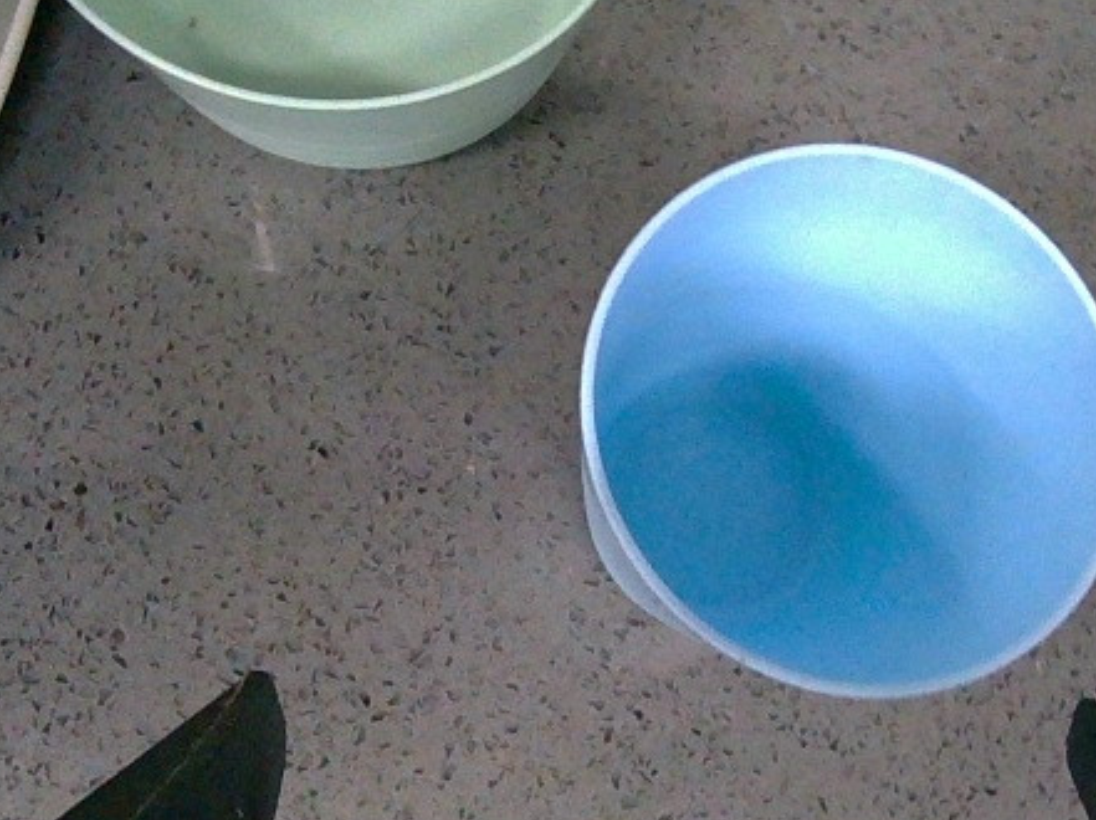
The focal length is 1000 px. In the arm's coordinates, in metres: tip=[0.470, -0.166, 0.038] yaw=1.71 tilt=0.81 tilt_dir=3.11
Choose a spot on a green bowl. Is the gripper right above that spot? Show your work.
Green bowl: pixel (334, 21)
Spot straight below the gripper: (524, 747)
Error right in the image ≈ -0.050 m
Error up in the image ≈ 0.157 m
Image right, in the arm's axes = (cos(yaw), sin(yaw)) = (cos(1.71), sin(1.71)) = (-0.139, 0.990)
Image up, in the arm's axes = (-sin(yaw), cos(yaw)) = (-0.990, -0.139)
Move = error right * image right + error up * image up = -0.050 * (-0.139, 0.990) + 0.157 * (-0.990, -0.139) = (-0.148, -0.071) m
Target = tip + move = (0.470, -0.166) + (-0.148, -0.071) = (0.322, -0.237) m
Length of the move = sqrt((-0.148)^2 + (-0.071)^2) = 0.164 m
Lined up (within 0.02 m)? 0.164 >= 0.02, so no
